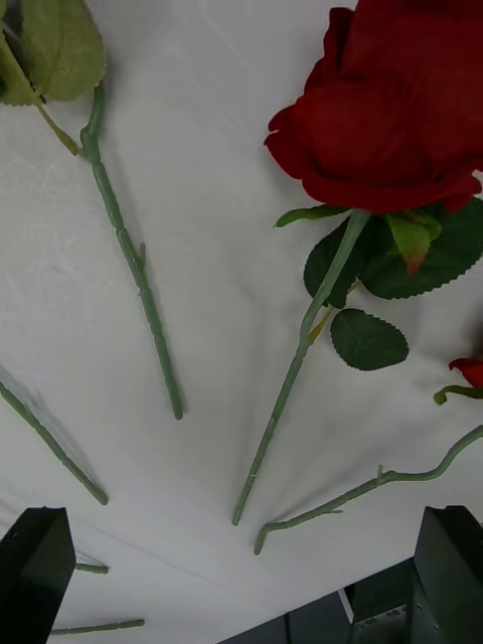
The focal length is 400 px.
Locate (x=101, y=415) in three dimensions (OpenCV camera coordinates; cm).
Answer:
(-9.2, 6.2, 26.7)

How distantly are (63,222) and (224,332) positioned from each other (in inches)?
4.00

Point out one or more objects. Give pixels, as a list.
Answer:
- rose [397,121]

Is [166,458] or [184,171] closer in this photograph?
[184,171]

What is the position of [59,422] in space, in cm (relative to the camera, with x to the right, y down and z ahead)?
(-12.2, 6.8, 27.3)

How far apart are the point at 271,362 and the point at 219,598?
1.005 feet

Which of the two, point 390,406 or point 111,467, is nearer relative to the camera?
point 390,406

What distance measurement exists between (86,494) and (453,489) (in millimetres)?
283

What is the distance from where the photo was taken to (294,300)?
21.3 cm

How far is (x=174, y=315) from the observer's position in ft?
0.73

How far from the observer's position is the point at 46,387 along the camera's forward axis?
257 millimetres

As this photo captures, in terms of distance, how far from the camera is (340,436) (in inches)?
10.43

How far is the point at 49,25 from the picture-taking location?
5.35 inches

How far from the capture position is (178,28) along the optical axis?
0.15 metres

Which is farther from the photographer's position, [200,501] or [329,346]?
[200,501]

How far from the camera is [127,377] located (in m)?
0.25

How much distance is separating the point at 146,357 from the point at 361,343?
0.409 feet

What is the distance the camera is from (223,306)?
21.7 centimetres
